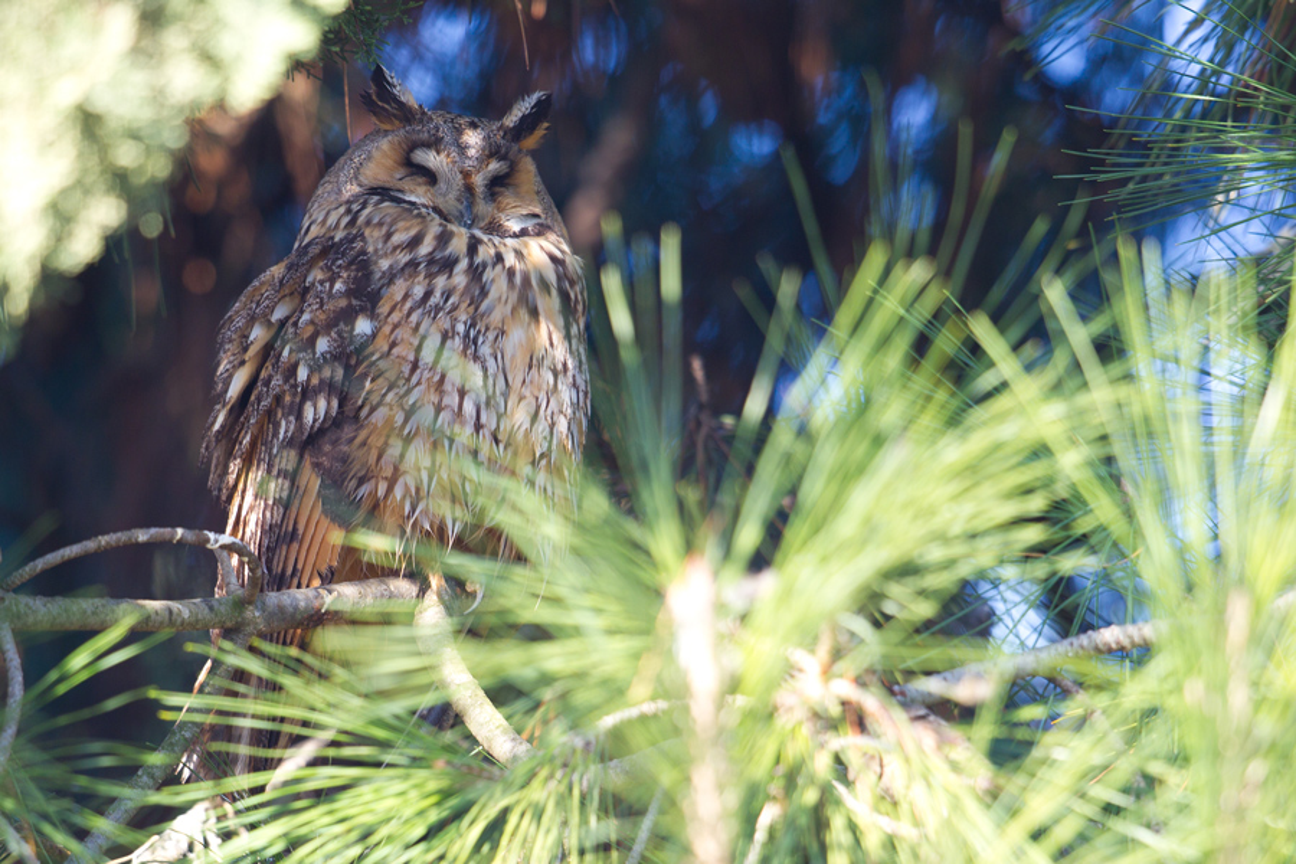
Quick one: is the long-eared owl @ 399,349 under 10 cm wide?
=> Nope
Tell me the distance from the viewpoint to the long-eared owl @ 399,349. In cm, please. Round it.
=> 53 cm
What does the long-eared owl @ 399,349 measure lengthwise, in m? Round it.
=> 0.34 m
